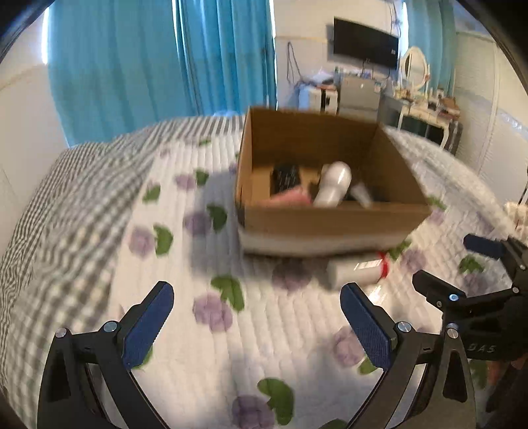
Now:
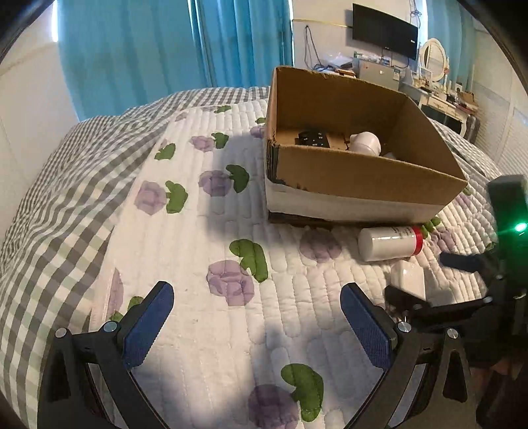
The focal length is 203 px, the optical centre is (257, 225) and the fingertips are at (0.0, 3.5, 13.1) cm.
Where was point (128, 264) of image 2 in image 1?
[129, 301]
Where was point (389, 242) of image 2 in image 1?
[353, 272]
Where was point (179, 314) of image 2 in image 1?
[170, 340]
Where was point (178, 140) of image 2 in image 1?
[163, 179]
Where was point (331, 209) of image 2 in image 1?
[299, 247]
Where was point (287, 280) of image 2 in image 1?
[261, 308]
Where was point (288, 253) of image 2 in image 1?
[261, 285]
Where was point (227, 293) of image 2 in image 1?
[210, 321]
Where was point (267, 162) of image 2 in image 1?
[237, 213]
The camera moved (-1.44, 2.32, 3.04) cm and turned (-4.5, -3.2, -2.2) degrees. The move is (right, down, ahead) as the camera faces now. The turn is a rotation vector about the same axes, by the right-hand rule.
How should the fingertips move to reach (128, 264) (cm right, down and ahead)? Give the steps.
In image 1: (129, 301)
Lens distortion: too large to triangulate
Depth ≈ 11.9 cm
Right of the camera ≈ -8.9 cm
Down from the camera ≈ 2.7 cm
Offset = (right, down, depth) - fingertips = (-8.9, 2.7, 11.9) - (0.0, 3.5, 13.1) = (-8.9, -0.8, -1.2) cm
If I closed now, would that point be between the fingertips? no
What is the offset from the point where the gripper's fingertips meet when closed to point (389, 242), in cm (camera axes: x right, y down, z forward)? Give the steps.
In image 1: (353, 272)
Lens distortion: too large to triangulate
Depth ≈ 17.2 cm
Right of the camera ≈ 13.3 cm
Down from the camera ≈ 1.7 cm
Offset = (right, down, depth) - fingertips = (13.3, 1.7, 17.2) - (0.0, 3.5, 13.1) = (13.3, -1.8, 4.1) cm
If I closed now, would that point be between the fingertips? no
